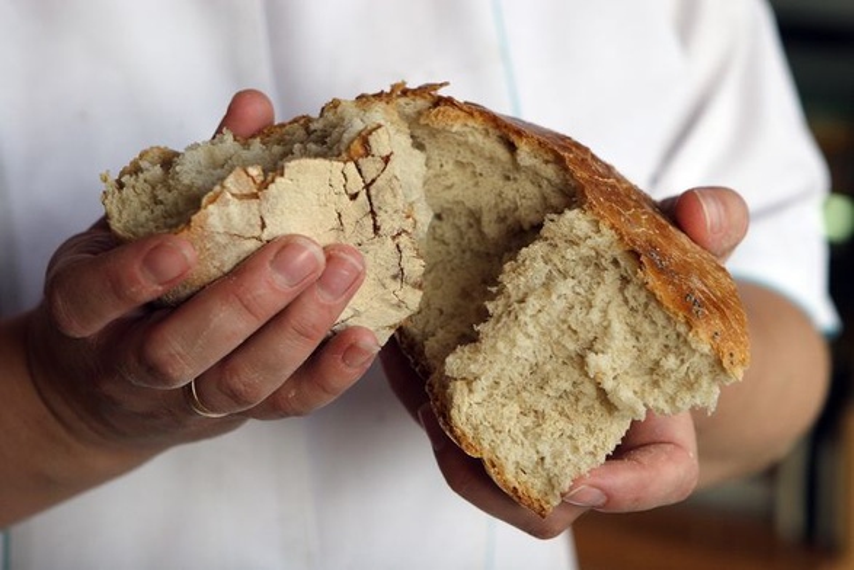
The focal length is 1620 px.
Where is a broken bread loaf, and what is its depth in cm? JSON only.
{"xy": [485, 268], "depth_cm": 49.9}
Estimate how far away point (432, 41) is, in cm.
57.2
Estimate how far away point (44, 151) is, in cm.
53.1
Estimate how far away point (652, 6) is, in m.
0.63
